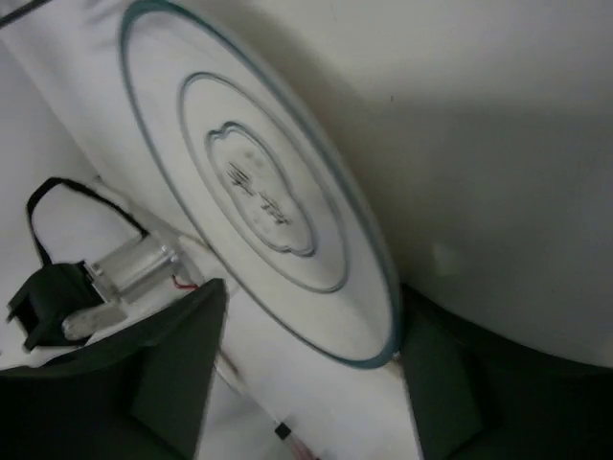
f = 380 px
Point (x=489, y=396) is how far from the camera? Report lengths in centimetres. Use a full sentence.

From the viewpoint of this photo, point (x=489, y=396) is 6.7 cm away.

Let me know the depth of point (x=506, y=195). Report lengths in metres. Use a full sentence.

Looking through the camera, point (x=506, y=195) is about 0.088 m away.

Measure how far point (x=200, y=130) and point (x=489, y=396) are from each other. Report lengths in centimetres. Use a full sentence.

From point (x=200, y=130) to point (x=489, y=396) it is 15.6 cm.

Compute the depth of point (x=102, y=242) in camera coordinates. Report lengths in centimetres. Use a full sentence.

Point (x=102, y=242) has a depth from the camera of 75.9 cm.

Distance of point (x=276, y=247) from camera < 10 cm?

no

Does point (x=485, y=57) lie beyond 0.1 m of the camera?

no

